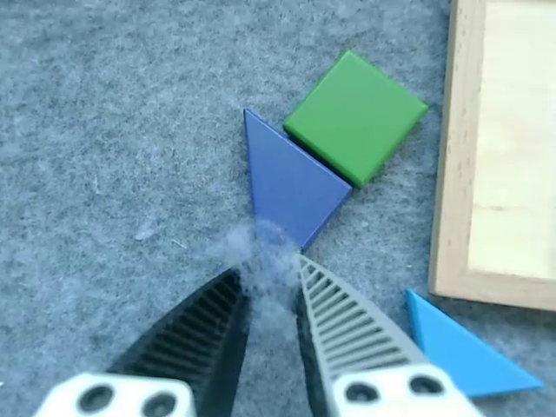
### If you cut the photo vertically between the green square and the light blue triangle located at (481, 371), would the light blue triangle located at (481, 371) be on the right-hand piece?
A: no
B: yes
B

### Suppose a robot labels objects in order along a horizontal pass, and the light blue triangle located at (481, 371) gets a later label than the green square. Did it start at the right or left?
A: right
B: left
B

